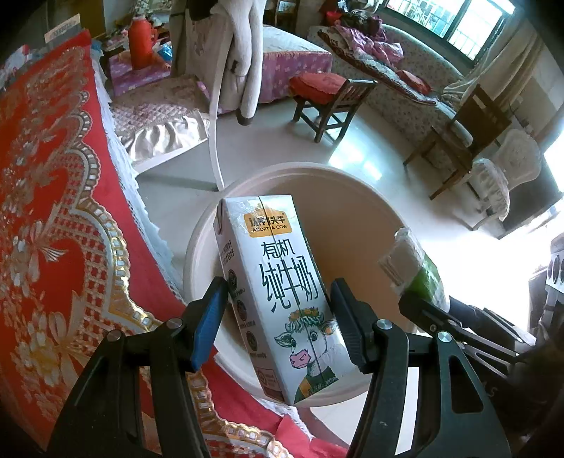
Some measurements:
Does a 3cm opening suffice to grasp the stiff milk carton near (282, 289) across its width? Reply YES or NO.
NO
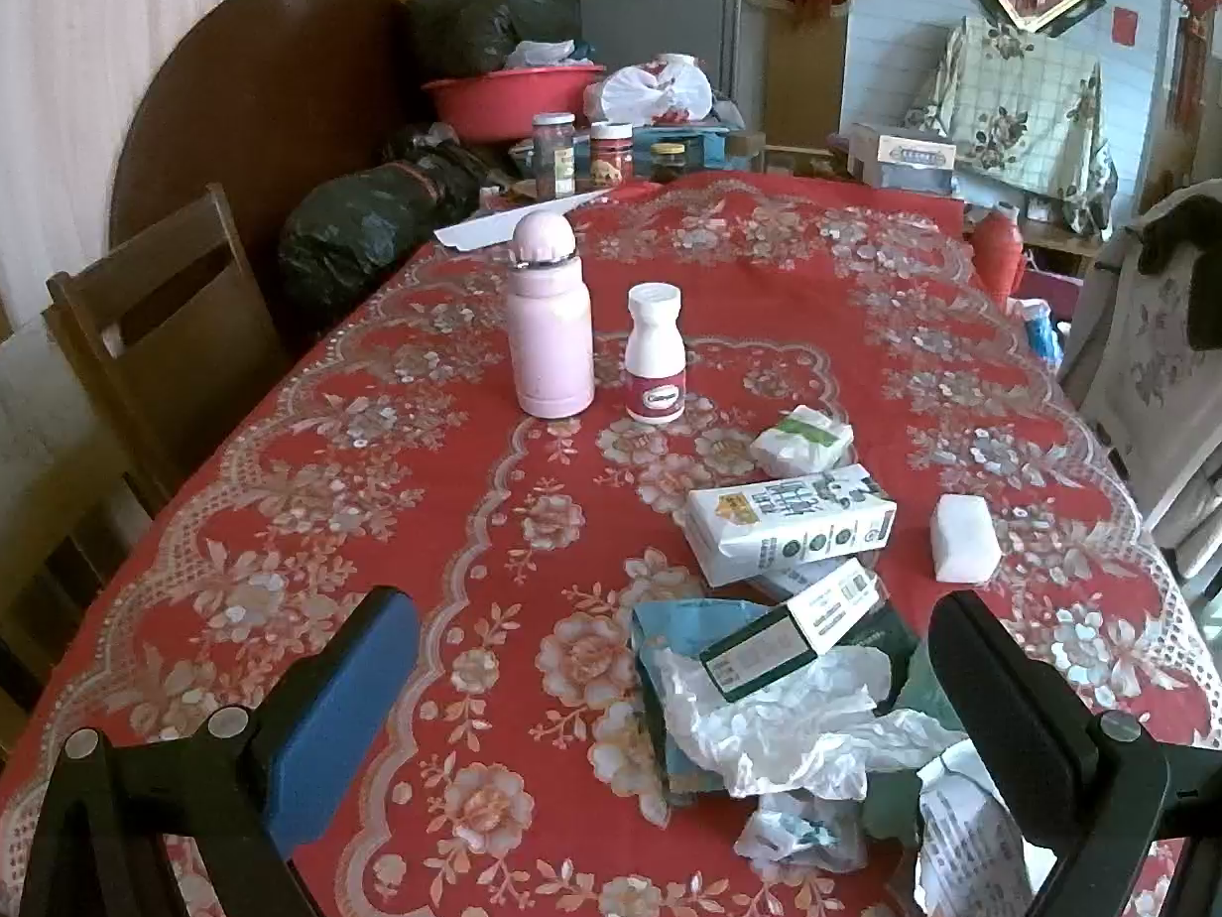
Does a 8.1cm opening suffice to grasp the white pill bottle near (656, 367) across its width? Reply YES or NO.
YES
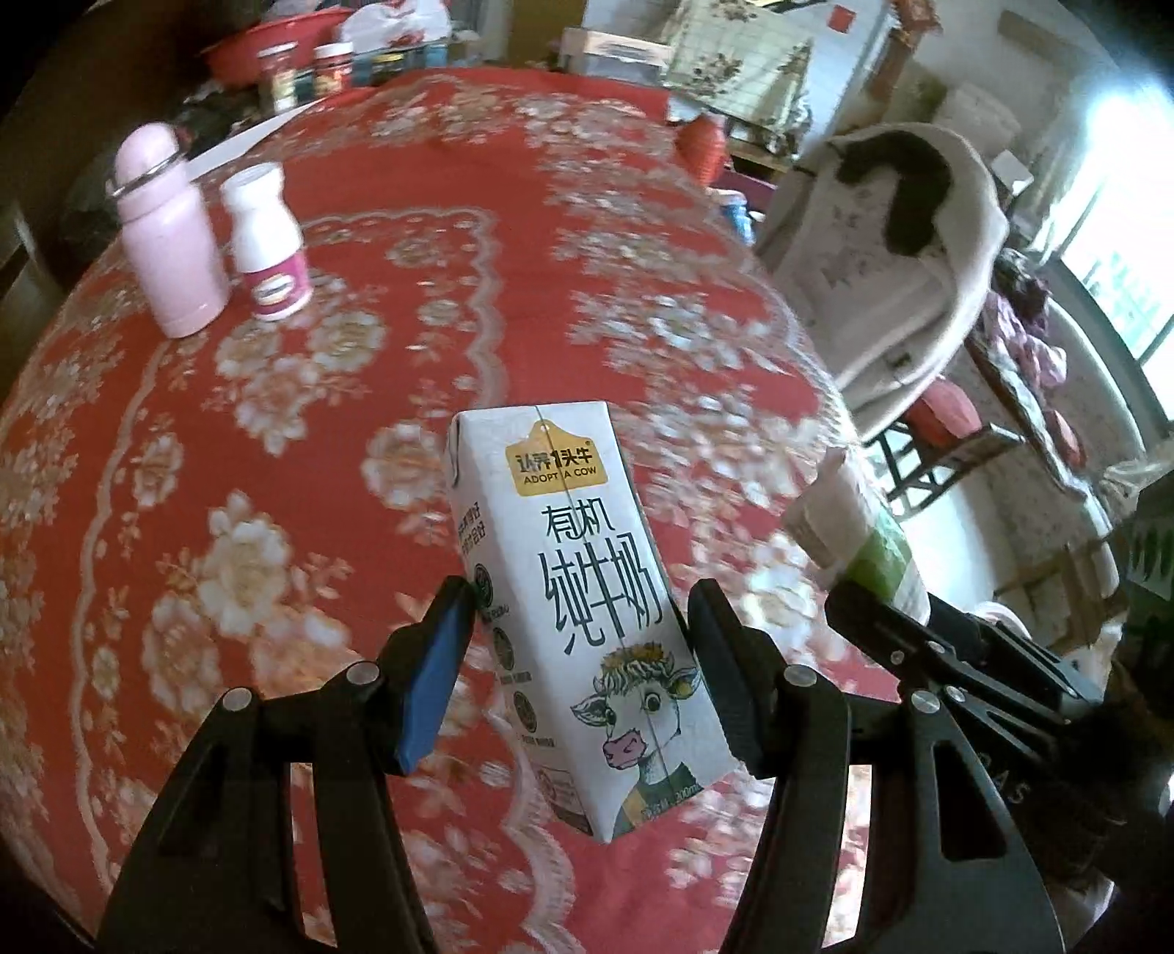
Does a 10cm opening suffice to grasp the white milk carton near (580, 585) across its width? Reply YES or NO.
YES
